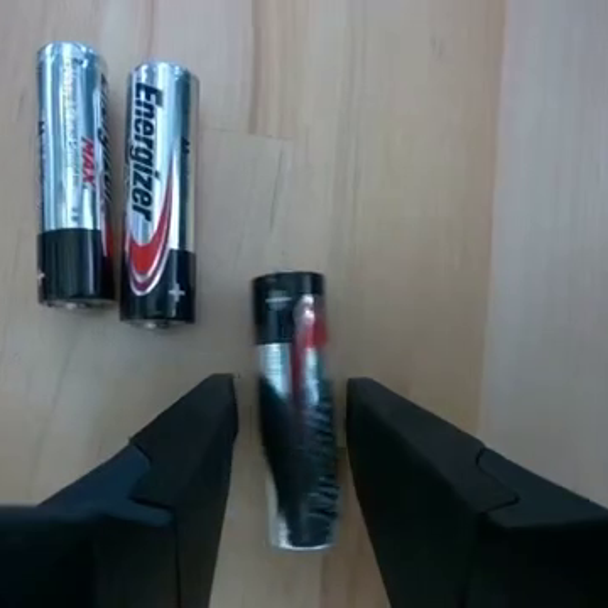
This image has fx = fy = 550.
Query: If the image were mistakenly rotated a full 360 degrees, which side of centre would the dark battery seen at column 164, row 90 land on, left or right?
Result: Left
Query: Suppose a robot labels objects in order along a horizontal pass, and the dark battery seen at column 164, row 90 gets an earlier label than the silver-and-black battery seen at column 289, row 293. Did it start at the right or left?
Result: Left
